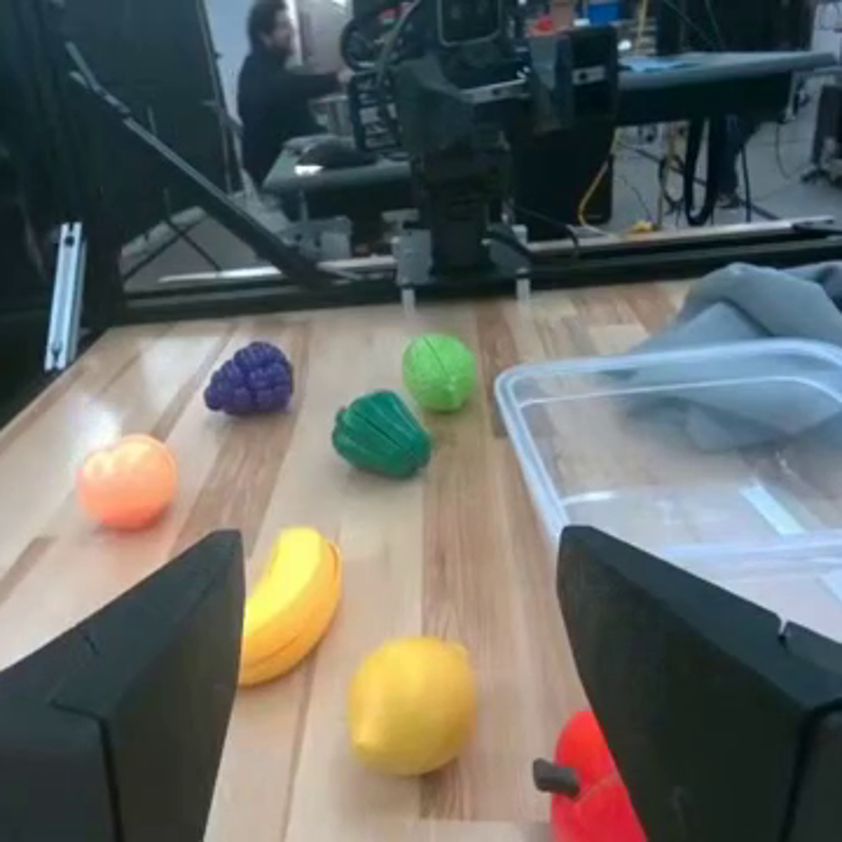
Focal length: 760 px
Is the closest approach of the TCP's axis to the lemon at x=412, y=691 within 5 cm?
No.
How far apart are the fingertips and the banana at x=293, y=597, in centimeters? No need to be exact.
21 cm.
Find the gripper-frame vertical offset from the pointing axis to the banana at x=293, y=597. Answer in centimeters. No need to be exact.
Down by 12 cm.
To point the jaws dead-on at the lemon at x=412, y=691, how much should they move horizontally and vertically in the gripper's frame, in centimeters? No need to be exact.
Right by 2 cm, down by 11 cm.
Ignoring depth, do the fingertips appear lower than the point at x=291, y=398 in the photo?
Yes.
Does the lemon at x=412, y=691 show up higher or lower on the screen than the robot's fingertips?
Lower.
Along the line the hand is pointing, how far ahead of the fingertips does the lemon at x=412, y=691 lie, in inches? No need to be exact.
4 in.
